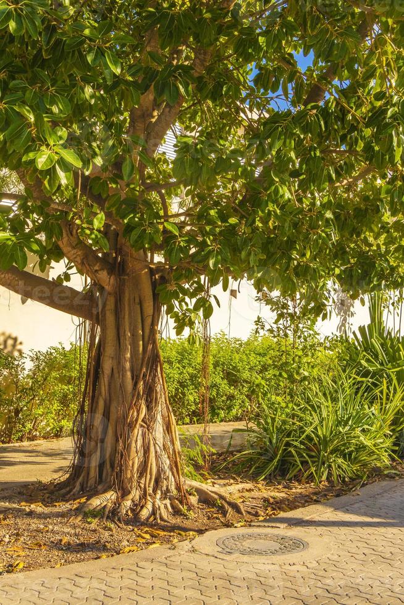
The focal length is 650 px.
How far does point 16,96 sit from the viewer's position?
3.98m

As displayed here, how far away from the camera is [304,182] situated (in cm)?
560

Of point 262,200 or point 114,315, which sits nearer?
point 262,200

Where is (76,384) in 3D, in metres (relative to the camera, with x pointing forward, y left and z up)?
(10.24, 1.98, -1.29)

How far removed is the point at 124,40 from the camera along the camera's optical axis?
172 inches

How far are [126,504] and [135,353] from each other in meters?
1.46

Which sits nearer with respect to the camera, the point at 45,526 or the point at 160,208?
the point at 45,526

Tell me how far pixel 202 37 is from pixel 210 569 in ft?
14.1

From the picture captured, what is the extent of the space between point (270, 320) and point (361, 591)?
10872 mm

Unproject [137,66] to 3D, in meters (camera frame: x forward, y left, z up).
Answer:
(5.13, 0.51, 1.87)

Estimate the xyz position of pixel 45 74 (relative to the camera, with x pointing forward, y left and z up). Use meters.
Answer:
(4.27, 1.03, 1.50)

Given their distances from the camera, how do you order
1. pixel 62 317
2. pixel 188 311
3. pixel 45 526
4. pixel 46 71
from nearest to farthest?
1. pixel 46 71
2. pixel 45 526
3. pixel 188 311
4. pixel 62 317

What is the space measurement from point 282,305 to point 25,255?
17.2ft

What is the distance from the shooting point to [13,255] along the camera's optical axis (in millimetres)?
4203

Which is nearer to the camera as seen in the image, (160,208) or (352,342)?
(160,208)

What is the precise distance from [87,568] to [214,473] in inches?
145

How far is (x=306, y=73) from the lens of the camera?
6719 mm

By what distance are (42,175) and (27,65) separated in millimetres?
1201

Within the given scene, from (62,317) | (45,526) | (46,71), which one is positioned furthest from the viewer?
(62,317)

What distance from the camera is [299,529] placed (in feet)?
19.3

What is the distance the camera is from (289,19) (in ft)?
18.4

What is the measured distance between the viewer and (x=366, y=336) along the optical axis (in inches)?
456

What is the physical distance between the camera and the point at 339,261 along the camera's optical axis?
758 centimetres
